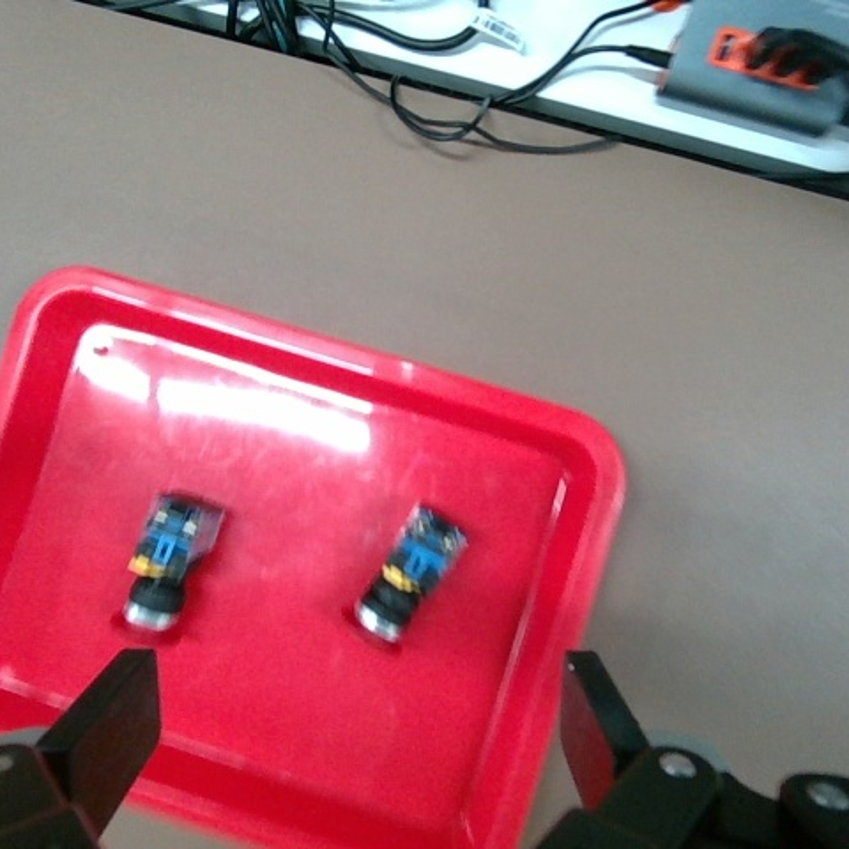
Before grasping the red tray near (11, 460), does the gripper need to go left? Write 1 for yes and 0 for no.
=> 1
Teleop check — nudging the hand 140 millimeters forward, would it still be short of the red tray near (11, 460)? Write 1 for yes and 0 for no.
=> 1
